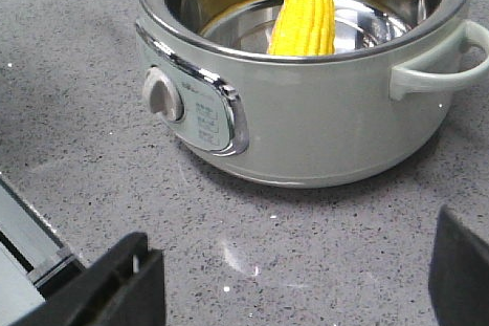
For a robot that picked up the pot located at (327, 121), which way would it carry it to reach the round knob, left or right in the frame? Answer: Left
Based on this photo, does the corn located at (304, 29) appear left of the end effector? Return a boolean. Answer: False
On screen, relative to the corn, is the round knob up or down? Answer: Down
Assess: does a 400 millimeters forward motion of the gripper take the fingertips past the round knob? Return a boolean. Answer: True
